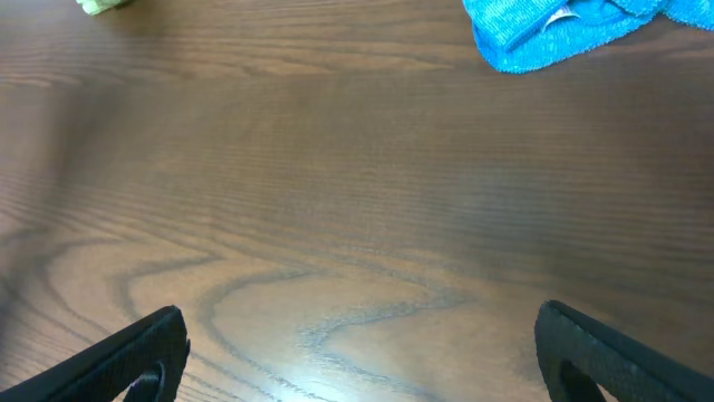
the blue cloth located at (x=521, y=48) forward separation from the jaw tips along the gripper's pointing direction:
0.214 meters
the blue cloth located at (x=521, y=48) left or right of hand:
right
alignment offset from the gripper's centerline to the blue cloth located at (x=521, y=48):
0.121 meters to the right / 0.062 meters up
